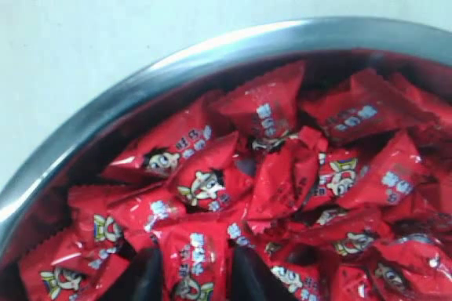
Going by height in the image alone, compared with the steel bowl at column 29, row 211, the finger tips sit lower.
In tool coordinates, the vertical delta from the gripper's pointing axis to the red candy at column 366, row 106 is 5.0cm up.
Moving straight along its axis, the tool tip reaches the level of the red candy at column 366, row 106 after 1.3cm.
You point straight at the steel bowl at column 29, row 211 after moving 4.8cm to the left and 2.3cm up.
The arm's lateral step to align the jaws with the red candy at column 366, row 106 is 5.0cm to the right.
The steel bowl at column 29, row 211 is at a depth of 11.0cm.
